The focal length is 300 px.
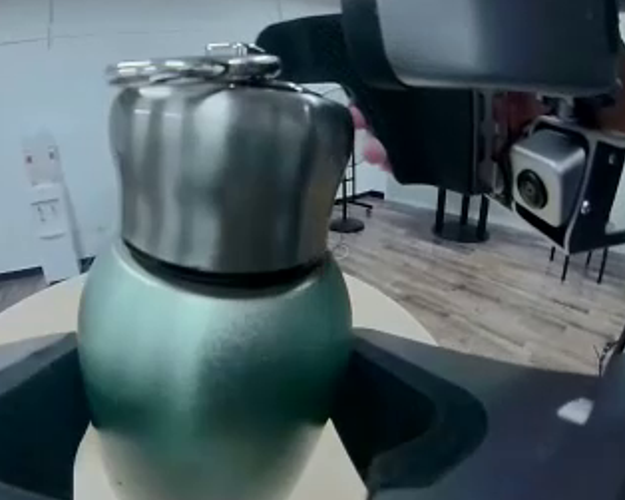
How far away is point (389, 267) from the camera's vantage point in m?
2.456

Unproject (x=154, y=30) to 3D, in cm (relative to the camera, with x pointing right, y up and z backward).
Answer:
(-129.7, 193.6, -192.9)

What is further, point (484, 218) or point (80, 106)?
point (484, 218)

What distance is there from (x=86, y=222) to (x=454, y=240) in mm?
3371

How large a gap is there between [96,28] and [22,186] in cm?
153.6

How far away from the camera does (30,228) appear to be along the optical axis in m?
1.801

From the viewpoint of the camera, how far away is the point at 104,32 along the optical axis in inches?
65.37

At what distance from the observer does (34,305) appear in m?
0.563

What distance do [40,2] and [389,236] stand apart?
381.5cm

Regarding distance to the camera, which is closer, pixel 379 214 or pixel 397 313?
pixel 397 313

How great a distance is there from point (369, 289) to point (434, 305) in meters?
1.434

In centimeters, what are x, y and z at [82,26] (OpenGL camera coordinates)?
(-179.7, 182.6, -152.2)

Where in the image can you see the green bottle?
[213,375]

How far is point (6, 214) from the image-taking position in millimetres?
1625

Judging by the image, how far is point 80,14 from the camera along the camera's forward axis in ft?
4.818

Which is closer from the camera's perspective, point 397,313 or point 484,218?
point 397,313

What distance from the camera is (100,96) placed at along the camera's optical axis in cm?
183.7

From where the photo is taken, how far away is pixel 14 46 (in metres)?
1.215
